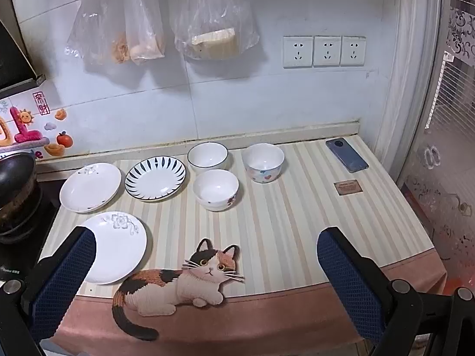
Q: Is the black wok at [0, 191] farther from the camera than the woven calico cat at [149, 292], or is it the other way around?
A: The black wok
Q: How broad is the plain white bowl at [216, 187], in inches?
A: About 4.4 in
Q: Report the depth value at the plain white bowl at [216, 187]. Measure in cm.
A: About 68.4 cm
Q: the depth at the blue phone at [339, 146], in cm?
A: About 78.5 cm
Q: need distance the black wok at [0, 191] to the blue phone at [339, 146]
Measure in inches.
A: About 43.8 in
